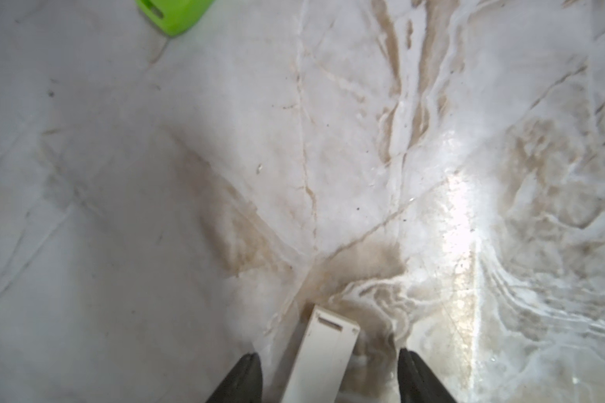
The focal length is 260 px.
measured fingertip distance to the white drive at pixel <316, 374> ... 1 cm.
